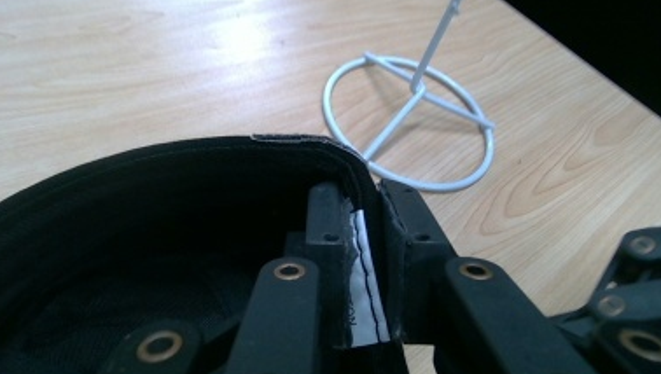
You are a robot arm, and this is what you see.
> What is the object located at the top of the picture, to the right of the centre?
A white wire stand with a circular base.
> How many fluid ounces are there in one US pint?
16 US fluid ounces.
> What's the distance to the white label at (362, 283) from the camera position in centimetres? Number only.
8.9
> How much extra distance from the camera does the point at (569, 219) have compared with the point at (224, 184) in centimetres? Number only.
15.2
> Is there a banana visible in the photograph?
No, there is not.
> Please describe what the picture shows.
A dark gripper is holding the edge of a black fabric item with a pale tag, while a white wire stand with a round base rests on a light wood-grain surface.
